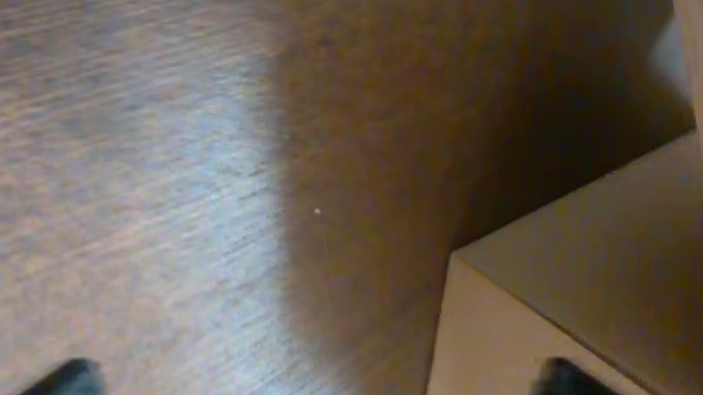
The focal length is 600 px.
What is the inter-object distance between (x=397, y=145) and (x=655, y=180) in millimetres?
149

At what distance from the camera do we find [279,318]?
167mm

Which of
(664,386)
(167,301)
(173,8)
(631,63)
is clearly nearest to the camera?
(173,8)

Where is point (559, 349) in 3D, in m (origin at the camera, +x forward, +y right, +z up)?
(0.185, 0.062, -0.045)

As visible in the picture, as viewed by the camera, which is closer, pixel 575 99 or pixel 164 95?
pixel 164 95

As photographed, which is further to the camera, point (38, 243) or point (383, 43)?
point (383, 43)

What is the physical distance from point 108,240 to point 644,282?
16.7cm

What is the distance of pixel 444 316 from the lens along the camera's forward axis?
223 mm

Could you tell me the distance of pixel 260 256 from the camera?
0.152 meters

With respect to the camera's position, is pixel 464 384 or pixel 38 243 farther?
pixel 464 384

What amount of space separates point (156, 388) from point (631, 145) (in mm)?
218

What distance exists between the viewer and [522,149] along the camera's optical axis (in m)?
0.208

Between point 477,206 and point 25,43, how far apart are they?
15.1 cm

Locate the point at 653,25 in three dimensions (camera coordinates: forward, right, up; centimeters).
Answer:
(23.0, 11.5, 6.6)

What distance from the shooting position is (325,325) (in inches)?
7.21

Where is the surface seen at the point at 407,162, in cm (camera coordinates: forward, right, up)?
(17.2, 1.6, 1.0)

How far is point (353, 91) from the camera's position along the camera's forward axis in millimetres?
146

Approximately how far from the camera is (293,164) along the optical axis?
0.145 metres

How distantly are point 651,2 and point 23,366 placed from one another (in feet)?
0.754

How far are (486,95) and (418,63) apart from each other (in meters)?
0.035

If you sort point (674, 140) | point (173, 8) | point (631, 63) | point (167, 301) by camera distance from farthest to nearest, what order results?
point (674, 140), point (631, 63), point (167, 301), point (173, 8)

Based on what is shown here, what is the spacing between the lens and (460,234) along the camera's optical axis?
0.208m

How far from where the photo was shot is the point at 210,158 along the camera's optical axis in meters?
0.128
